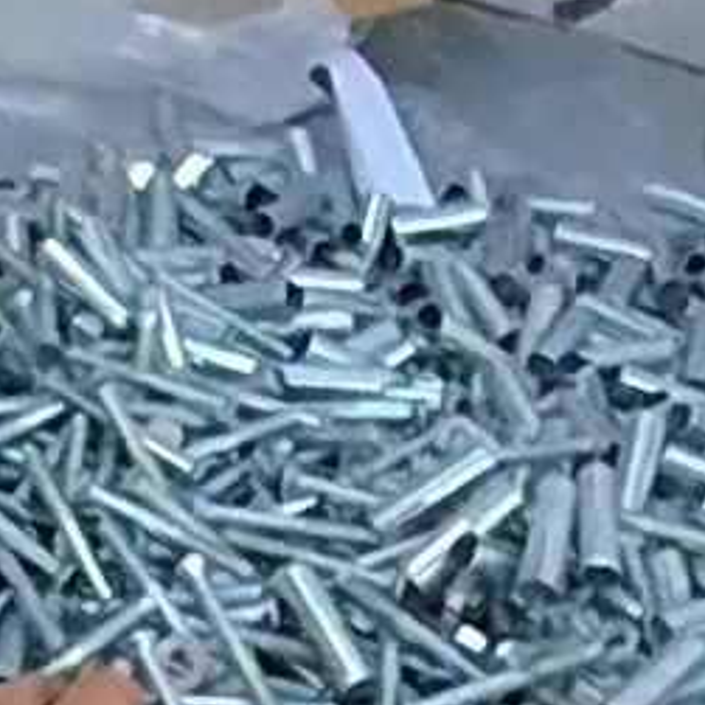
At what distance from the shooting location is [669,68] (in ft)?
3.07

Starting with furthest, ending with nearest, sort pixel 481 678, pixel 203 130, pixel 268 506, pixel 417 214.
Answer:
pixel 203 130, pixel 417 214, pixel 268 506, pixel 481 678

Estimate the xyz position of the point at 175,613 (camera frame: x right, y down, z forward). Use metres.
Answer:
(-0.049, 0.072, 0.486)

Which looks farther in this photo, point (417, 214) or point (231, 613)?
point (417, 214)

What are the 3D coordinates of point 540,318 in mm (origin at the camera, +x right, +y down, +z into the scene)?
(66, -12, 636)

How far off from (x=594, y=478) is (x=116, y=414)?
140 millimetres

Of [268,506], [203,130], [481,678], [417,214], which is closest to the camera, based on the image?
[481,678]

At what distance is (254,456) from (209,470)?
0.053ft

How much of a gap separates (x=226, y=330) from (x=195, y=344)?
0.01 meters

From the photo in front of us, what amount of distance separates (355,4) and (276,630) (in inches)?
16.66

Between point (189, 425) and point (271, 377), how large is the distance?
0.04 m

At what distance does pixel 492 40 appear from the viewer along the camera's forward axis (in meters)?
0.94

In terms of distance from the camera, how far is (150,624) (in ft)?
1.57

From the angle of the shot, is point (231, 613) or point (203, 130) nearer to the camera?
point (231, 613)

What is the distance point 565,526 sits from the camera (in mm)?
497

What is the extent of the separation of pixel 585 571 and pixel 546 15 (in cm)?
56.6

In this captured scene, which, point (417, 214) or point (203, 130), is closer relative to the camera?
point (417, 214)

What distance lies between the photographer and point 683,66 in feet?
3.09

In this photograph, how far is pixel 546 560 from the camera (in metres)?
0.49

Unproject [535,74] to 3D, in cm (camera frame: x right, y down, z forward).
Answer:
(9.0, -13.9, 89.8)

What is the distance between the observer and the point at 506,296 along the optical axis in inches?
25.76

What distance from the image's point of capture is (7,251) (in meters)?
0.60

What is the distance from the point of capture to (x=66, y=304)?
22.60 inches
